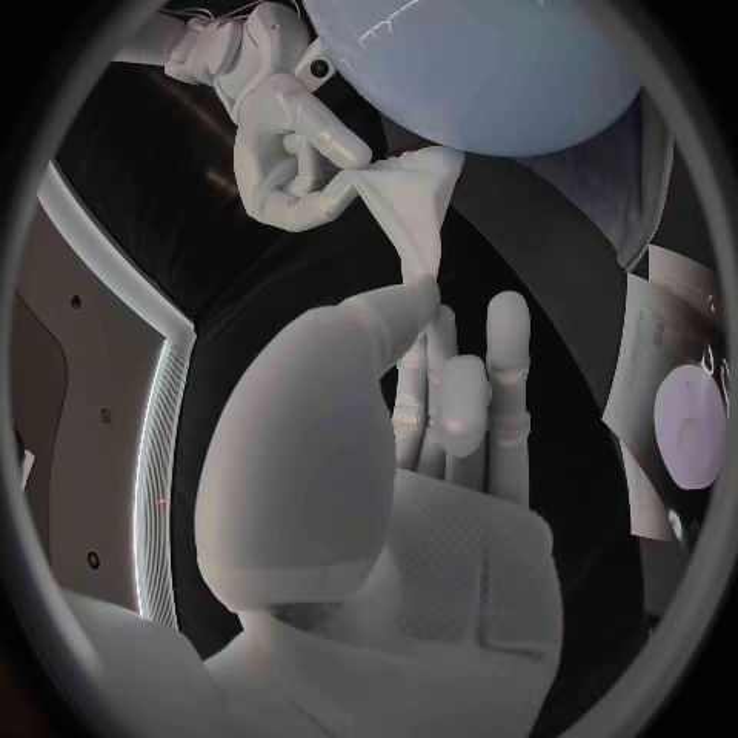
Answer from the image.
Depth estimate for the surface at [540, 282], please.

about 22.0 cm

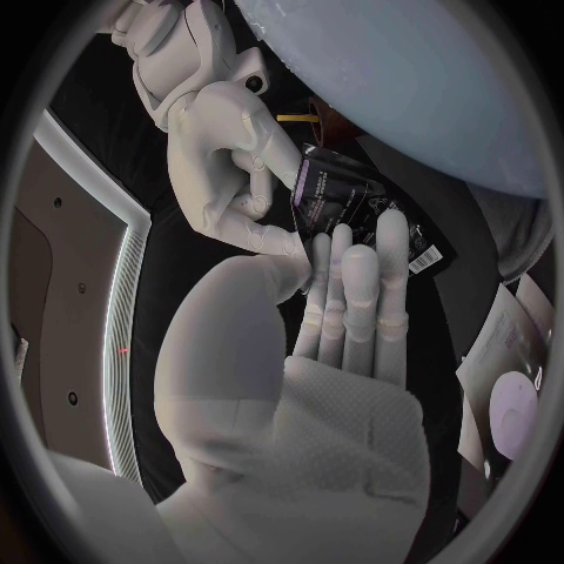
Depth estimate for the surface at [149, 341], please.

about 76.0 cm

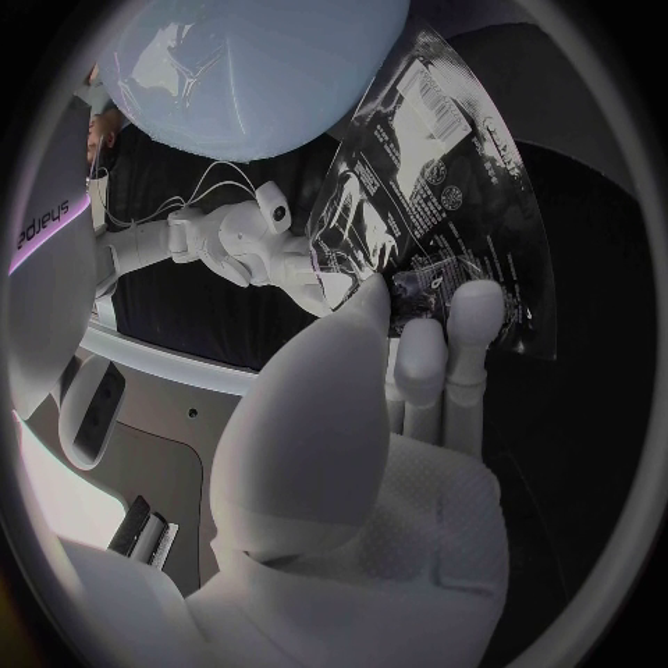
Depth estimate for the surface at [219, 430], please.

about 128.2 cm

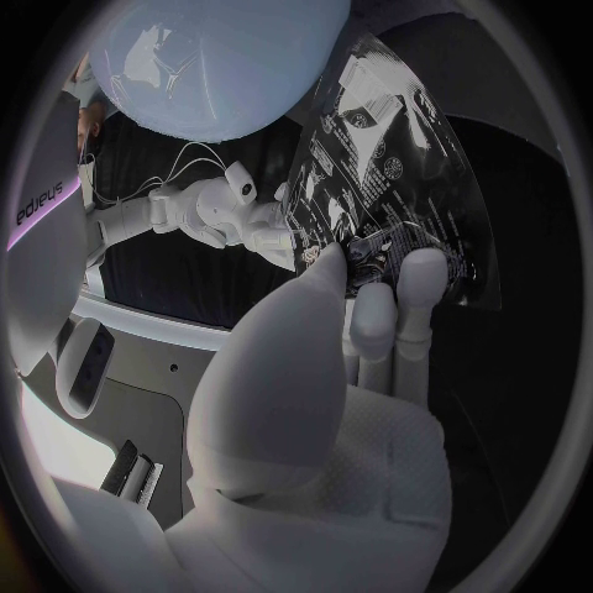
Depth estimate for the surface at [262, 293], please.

about 143.9 cm

